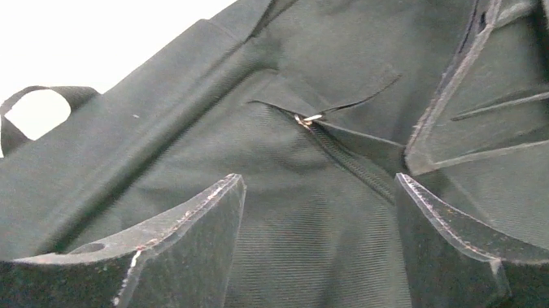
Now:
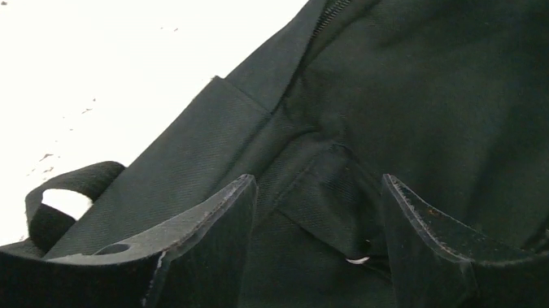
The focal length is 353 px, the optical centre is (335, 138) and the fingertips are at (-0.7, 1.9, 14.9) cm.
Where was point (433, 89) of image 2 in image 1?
[363, 49]
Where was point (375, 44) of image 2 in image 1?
[322, 10]
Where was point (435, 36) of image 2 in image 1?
[365, 8]
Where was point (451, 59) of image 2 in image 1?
[377, 28]
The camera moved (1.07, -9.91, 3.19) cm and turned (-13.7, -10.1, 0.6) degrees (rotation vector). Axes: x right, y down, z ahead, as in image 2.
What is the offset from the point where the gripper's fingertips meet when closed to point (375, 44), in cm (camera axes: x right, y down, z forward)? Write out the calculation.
In image 1: (322, 10)
Lens distortion: small
Without the rotation = (322, 10) rotated by (13.7, 10.1, -0.6) degrees = (385, -99)
Disparity in y = -99 − 44 = -143 px
Pixels from centre = -99 − 138 = -237 px
Depth = (focal length × move down − pixels from centre × move ahead) / disparity = (353 × (-9.91) − (-237) × 3.19) / (-143) = (-3498.23 − (-756.03)) / (-143) = -2742.2 / (-143) = 19.2 cm
Right of the camera = (x − centre x) × depth / focal length = (375 − 335) × 19.2 / 353 = 2.2 cm
Down from the camera = (y − centre y) × depth / focal length = (44 − 138) × 19.2 / 353 = -5.1 cm
From the fingertips = (right, down, depth) − fingertips = (2.2, -5.1, 19.2) − (-0.7, 1.9, 14.9) = (2.9, -7.0, 4.3) cm
Between the fingers? no
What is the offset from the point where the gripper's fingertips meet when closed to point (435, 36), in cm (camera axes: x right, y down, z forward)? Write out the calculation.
In image 1: (365, 8)
Lens distortion: small
Without the rotation = (365, 8) rotated by (13.7, 10.1, -0.6) degrees = (436, -107)
Disparity in y = -107 − 36 = -143 px
Pixels from centre = -107 − 138 = -245 px
Depth = (focal length × move down − pixels from centre × move ahead) / disparity = (353 × (-9.91) − (-245) × 3.19) / (-143) = (-3498.23 − (-781.55)) / (-143) = -2716.68 / (-143) = 19.0 cm
Right of the camera = (x − centre x) × depth / focal length = (435 − 335) × 19.0 / 353 = 5.4 cm
Down from the camera = (y − centre y) × depth / focal length = (36 − 138) × 19.0 / 353 = -5.5 cm
From the fingertips = (right, down, depth) − fingertips = (5.4, -5.5, 19.0) − (-0.7, 1.9, 14.9) = (6.1, -7.4, 4.1) cm
Between the fingers? no
